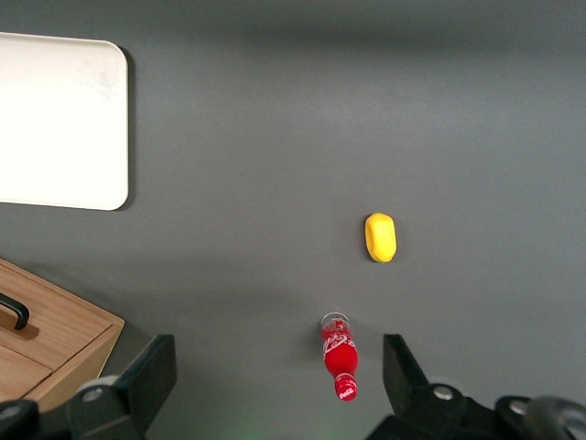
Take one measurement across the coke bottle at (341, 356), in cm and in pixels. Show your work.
True span: about 5.1 cm
Endpoints: (323, 358), (358, 355)
Span in pixels = sqrt((358 - 323)^2 + (358 - 355)^2) = 35 px
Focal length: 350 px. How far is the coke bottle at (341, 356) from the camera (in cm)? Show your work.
Distance = focal length * true span / span in pixels = 350 * 5.1 / 35 = 51.0 cm
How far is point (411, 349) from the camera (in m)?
0.646
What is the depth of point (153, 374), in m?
0.120
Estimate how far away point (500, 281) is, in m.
0.623
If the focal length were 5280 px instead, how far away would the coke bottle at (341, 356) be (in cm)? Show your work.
Distance = focal length * true span / span in pixels = 5280 * 5.1 / 35 = 769.4 cm
